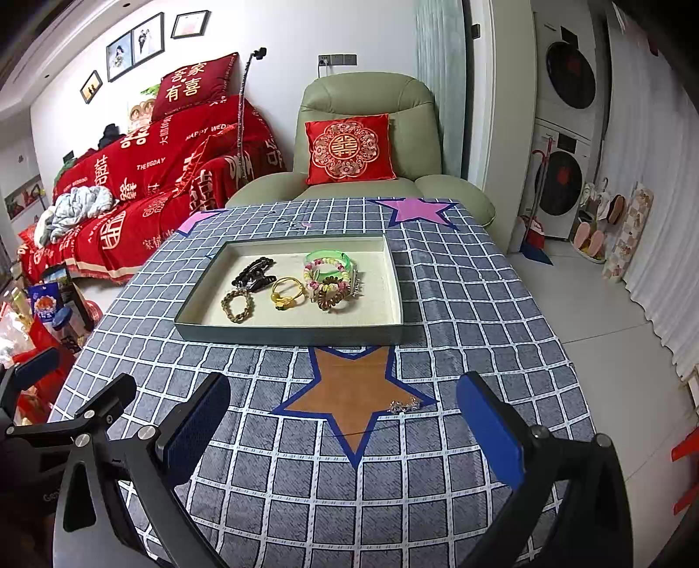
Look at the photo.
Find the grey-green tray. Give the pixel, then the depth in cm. (288, 334), 30.3cm
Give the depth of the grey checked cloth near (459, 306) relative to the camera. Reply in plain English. I'd say 35.7cm.
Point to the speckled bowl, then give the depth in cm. This image doesn't seem to have a speckled bowl in it.
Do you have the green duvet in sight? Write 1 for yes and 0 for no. 0
